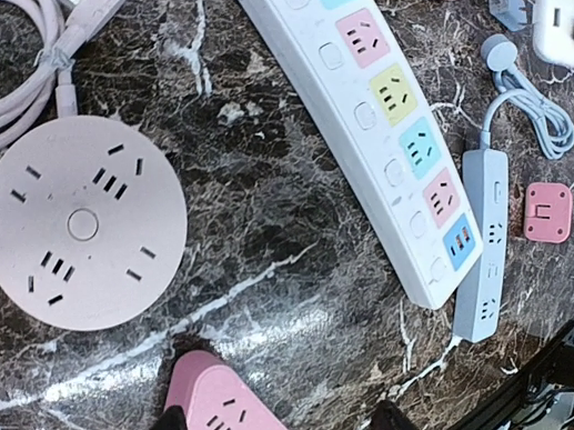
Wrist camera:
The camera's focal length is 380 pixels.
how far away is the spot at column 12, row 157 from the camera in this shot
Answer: 5.4 inches.
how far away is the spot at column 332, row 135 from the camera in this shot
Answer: 9.1 inches.
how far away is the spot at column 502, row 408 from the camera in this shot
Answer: 16.0 inches.
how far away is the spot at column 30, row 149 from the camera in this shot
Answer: 5.5 inches.
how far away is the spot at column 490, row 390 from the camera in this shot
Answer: 15.1 inches.
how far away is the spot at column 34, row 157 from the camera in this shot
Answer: 5.6 inches.
